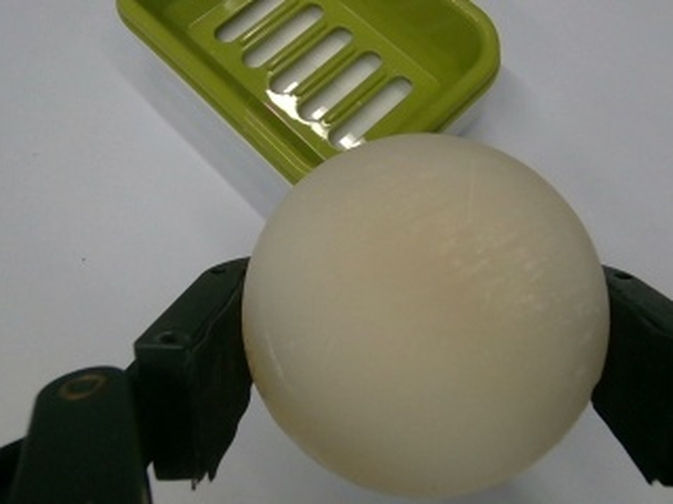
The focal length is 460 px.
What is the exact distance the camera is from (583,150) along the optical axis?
0.181 metres

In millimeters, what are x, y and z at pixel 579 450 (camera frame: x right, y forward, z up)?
(82, 148, -67)

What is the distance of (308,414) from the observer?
0.072 m

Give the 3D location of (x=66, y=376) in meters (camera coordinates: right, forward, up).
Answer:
(-0.038, 0.067, -0.018)

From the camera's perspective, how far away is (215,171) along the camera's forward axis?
7.32 inches

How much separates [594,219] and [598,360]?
11.8 cm

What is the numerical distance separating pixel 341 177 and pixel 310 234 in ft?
0.038

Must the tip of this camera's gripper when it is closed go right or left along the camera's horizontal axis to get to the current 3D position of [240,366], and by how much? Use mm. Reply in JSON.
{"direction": "left", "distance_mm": 33}

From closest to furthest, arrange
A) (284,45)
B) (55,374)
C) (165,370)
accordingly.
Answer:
(165,370) < (55,374) < (284,45)

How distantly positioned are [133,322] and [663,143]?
0.727 feet

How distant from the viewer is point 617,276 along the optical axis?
0.085m

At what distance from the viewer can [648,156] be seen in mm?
178

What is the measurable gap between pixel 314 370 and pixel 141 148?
15.5 centimetres

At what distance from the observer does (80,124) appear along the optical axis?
0.645ft

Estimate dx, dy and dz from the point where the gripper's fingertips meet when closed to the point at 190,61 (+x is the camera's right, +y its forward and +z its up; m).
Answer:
(-0.066, 0.048, 0.072)

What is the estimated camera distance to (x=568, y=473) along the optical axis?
0.146 metres

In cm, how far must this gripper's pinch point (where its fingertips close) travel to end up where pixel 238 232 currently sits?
8.7

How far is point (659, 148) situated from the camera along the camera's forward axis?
17.9cm

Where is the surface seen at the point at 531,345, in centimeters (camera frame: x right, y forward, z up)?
(3.0, 6.8, -1.4)

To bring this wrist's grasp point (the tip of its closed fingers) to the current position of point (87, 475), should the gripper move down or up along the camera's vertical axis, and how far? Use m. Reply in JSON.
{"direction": "down", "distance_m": 0.017}

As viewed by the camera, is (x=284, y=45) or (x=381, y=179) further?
(x=284, y=45)

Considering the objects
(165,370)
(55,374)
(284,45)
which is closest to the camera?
(165,370)

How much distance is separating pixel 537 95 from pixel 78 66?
198 mm

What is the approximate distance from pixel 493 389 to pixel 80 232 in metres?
0.171

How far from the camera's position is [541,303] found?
0.069 m

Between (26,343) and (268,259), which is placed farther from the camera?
(26,343)

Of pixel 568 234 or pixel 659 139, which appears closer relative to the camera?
pixel 568 234
